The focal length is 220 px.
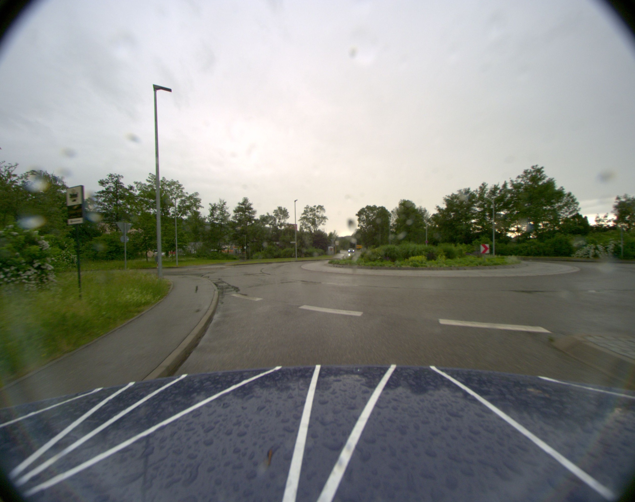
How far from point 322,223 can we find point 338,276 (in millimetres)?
65869

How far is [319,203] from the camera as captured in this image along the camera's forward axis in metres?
74.3

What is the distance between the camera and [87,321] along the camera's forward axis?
4203mm

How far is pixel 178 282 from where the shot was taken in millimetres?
10358

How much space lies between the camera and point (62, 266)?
771 cm

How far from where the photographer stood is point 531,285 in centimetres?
830

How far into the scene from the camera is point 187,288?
8895 mm

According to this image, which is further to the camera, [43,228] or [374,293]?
[43,228]

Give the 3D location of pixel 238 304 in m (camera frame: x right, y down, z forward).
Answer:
(-2.38, 1.51, 6.63)

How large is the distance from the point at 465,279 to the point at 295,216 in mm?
23362

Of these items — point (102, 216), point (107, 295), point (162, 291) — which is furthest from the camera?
point (102, 216)

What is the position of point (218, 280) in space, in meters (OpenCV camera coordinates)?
(-5.36, 1.44, 11.95)

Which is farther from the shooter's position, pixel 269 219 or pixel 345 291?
pixel 269 219

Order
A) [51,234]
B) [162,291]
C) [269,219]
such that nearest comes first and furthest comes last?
[162,291] → [51,234] → [269,219]

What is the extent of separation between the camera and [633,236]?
24.3 metres

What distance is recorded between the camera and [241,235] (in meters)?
61.5

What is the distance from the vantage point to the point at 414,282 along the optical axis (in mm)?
9483

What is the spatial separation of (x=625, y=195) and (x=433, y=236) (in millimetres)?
24474

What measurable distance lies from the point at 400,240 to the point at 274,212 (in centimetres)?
3598

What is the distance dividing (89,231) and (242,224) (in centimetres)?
2746

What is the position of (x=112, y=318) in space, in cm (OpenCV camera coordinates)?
(-431, 135, 466)

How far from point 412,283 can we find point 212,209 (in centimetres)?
4672

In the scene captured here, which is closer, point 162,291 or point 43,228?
point 162,291
